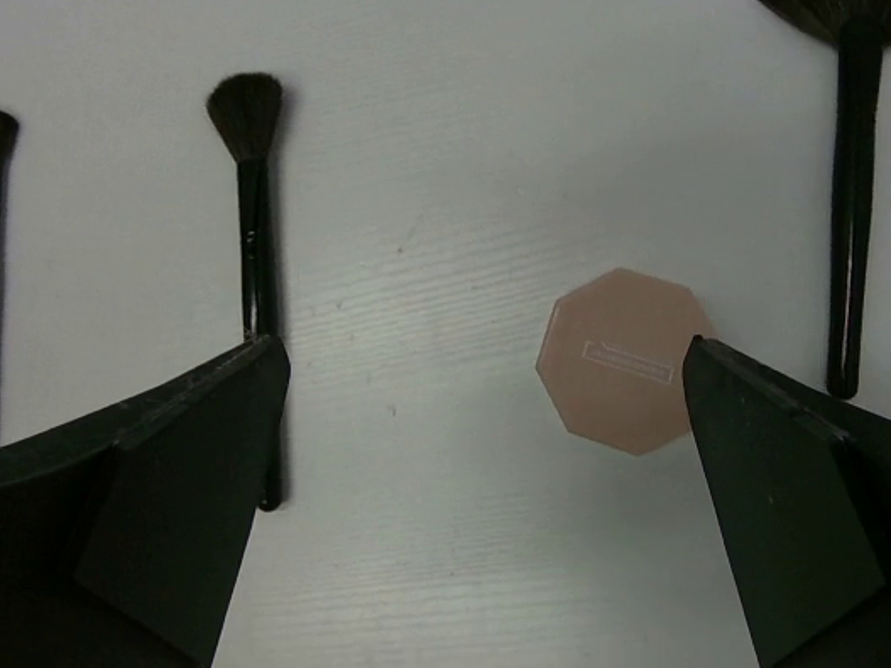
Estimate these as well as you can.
Would pushing the pink compact located at column 623, row 359 to the left, as seen from the camera, move it toward the black fan brush located at column 854, row 161? No
If the image's left-right axis were kept as is, which side of the pink compact located at column 623, row 359 would the black fan brush located at column 854, row 161 be on: right or left? Right
